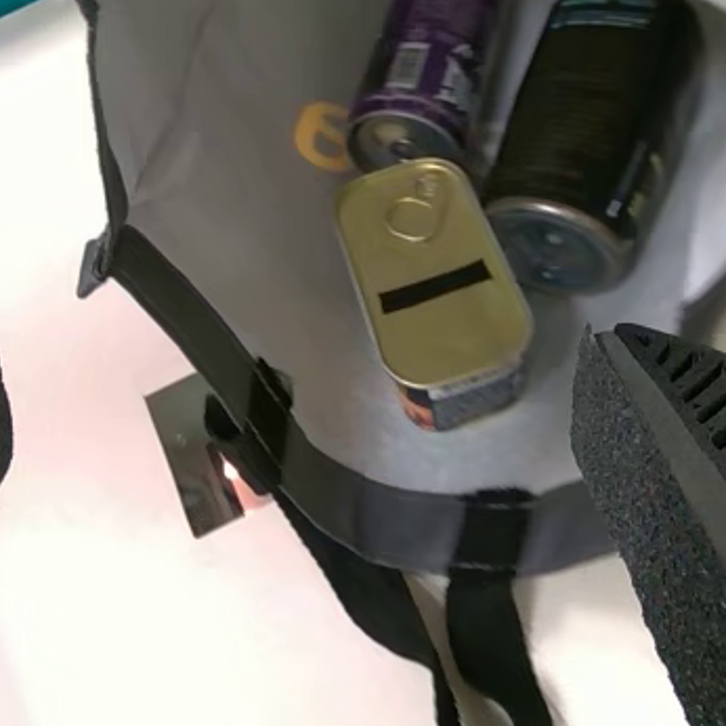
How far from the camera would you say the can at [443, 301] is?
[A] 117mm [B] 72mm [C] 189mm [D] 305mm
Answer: D
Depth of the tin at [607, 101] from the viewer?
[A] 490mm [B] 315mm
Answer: B
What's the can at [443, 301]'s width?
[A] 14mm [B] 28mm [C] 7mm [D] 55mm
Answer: D
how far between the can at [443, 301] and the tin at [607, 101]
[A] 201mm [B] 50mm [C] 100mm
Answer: C
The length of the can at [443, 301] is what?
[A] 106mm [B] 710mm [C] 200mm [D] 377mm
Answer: A
